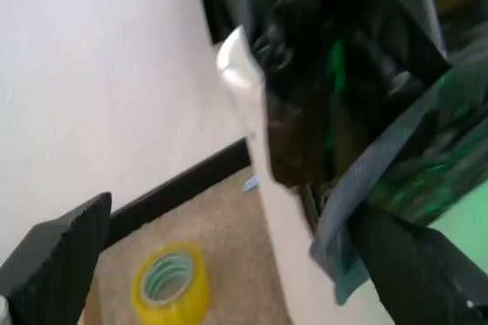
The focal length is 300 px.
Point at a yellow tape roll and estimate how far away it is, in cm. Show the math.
Position in the image: (182, 302)
Edge pixels: (135, 310), (207, 274)
Span in the image = √((207 - 135)² + (310 - 274)²) = 80 px
True span ≈ 11.3 cm
Depth = focal length × true span / span in the image = 300 × 11.3 / 80 = 42.4 cm
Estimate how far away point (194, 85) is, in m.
0.560
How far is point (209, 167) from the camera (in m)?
0.628
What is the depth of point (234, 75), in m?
0.233
